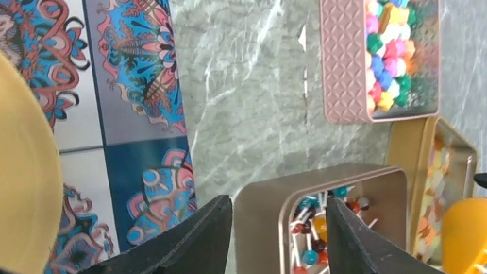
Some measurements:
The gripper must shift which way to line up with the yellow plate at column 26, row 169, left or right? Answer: Left.
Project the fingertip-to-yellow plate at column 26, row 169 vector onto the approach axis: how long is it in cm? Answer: 2.9 cm.
